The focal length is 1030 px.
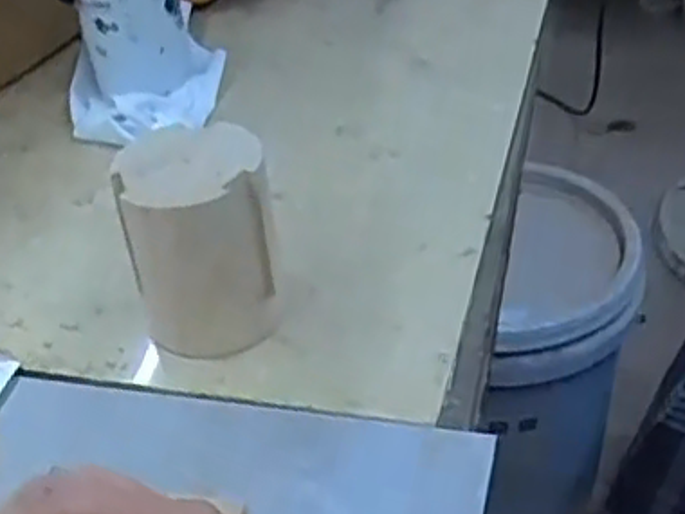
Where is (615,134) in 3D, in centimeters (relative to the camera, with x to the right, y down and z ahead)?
(52.6, -23.6, 201.3)

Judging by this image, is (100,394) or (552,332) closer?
(100,394)

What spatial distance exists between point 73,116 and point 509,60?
32.2cm

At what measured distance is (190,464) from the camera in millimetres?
508

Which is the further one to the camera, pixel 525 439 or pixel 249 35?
pixel 525 439

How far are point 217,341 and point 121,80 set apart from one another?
28.6 centimetres

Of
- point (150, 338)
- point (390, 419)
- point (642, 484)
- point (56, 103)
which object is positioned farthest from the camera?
point (642, 484)

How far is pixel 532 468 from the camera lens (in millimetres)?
1128

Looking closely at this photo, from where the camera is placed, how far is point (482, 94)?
2.385 ft

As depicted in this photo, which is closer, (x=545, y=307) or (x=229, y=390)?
(x=229, y=390)

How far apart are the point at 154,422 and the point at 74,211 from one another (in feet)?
0.669

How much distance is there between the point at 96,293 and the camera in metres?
0.595

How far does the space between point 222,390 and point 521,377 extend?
54.5 centimetres

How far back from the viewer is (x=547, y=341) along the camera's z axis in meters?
1.018

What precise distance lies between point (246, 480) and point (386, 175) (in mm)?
248

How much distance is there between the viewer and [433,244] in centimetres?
60.7

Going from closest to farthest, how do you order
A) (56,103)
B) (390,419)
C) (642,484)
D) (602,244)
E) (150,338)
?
(390,419) < (150,338) < (56,103) < (642,484) < (602,244)

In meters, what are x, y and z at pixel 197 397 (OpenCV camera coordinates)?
(-0.075, 0.073, 0.530)

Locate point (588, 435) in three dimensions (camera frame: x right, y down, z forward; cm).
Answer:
(26.6, 19.3, 112.2)

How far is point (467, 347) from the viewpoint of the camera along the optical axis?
554 millimetres

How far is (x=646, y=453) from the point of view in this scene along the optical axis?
3.149 ft

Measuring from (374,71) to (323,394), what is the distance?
31.5cm

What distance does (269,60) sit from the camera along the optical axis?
77.6 centimetres
